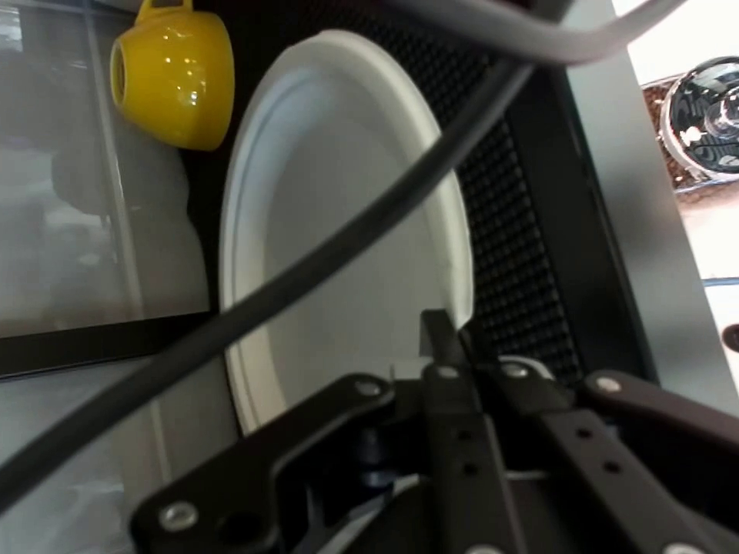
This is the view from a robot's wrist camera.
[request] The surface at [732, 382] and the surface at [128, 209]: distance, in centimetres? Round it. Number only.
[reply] 41
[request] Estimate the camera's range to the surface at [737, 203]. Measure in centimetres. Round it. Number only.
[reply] 73
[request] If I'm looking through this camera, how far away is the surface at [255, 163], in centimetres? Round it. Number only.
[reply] 31
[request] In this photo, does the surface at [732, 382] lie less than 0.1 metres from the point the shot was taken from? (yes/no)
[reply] no
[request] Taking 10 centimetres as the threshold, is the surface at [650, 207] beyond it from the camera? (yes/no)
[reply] yes
